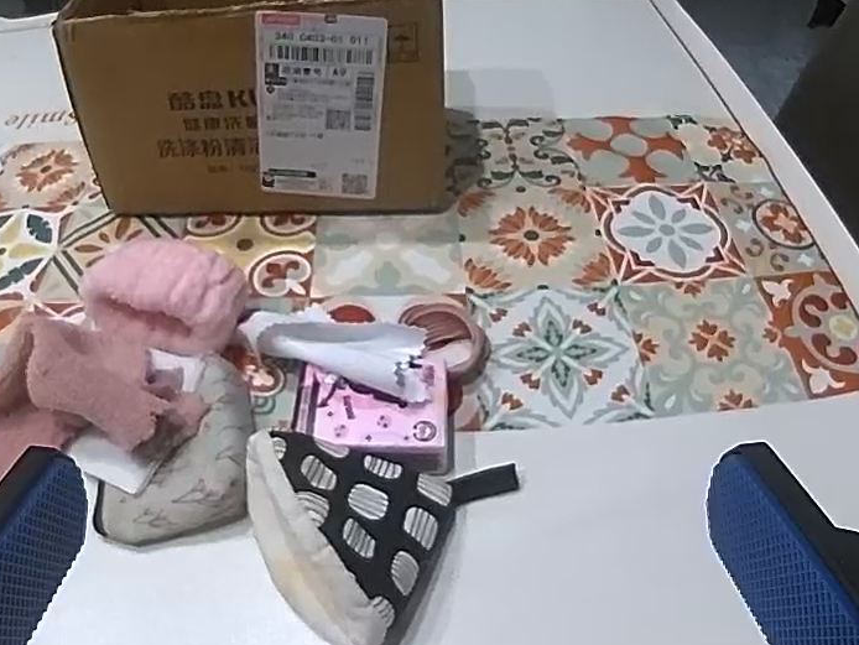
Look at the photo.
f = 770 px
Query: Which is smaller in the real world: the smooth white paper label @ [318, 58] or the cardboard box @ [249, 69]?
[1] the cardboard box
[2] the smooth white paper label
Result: [2] the smooth white paper label
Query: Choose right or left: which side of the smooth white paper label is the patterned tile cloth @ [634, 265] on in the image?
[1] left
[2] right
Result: [2] right
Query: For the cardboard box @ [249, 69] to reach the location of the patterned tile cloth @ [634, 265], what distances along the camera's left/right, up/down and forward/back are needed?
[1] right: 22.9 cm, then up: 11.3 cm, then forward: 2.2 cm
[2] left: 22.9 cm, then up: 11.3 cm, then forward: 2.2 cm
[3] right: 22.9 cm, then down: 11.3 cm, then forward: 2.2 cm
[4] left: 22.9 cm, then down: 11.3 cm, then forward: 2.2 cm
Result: [3] right: 22.9 cm, then down: 11.3 cm, then forward: 2.2 cm
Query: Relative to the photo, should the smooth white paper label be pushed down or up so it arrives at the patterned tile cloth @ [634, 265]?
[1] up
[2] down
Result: [2] down
